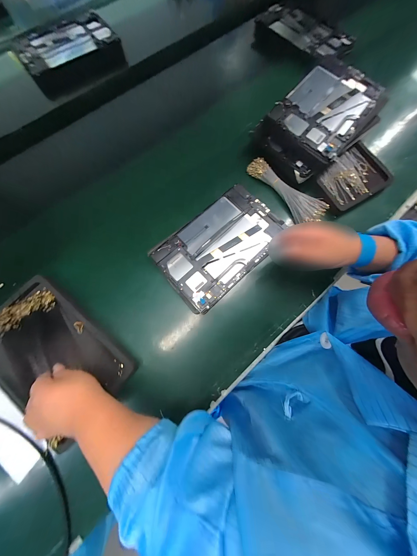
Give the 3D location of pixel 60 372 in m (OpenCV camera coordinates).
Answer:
(-0.221, 0.141, 0.275)

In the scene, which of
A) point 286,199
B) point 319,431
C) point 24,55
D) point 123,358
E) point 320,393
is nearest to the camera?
point 319,431

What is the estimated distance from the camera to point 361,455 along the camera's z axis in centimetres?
12.9

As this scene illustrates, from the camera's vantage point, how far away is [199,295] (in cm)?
33.2

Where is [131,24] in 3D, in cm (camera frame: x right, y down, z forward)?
(-27.5, -90.8, 66.1)

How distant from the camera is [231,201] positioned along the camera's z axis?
378mm

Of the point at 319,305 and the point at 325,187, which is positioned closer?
the point at 319,305

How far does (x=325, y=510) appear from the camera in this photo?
0.11 metres

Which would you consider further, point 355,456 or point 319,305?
point 319,305

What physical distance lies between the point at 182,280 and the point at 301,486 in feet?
0.91

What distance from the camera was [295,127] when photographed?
35.0 centimetres

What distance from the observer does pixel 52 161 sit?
45.3 centimetres

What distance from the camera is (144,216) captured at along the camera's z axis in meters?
0.59

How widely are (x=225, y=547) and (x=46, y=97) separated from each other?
2.831 ft

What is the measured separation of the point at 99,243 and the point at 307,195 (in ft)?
1.98

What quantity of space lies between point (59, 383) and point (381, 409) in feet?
1.14

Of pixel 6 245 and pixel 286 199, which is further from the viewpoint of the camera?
pixel 6 245

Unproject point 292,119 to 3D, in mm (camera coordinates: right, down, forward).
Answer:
(159, -303, 351)

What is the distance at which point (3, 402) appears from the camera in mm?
288

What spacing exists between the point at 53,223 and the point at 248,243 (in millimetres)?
559

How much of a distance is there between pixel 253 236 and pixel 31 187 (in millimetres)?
577

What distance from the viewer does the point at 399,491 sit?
11.1 centimetres

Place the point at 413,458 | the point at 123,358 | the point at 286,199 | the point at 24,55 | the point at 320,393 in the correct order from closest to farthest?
the point at 413,458 → the point at 320,393 → the point at 123,358 → the point at 286,199 → the point at 24,55
